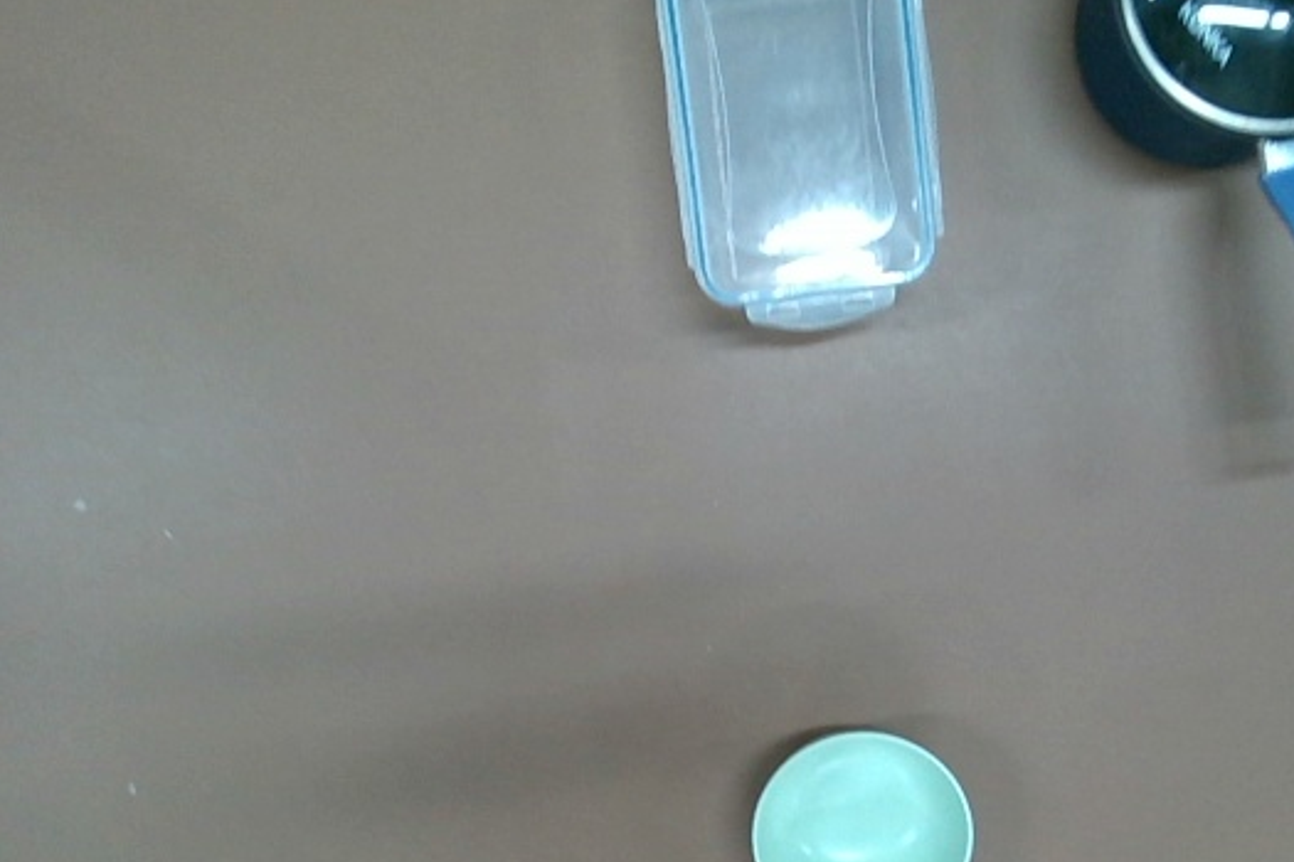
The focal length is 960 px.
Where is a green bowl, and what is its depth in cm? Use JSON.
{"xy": [863, 833], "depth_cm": 63.1}
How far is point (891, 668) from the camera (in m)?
0.620
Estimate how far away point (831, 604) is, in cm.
61.4
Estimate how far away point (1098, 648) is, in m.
0.613
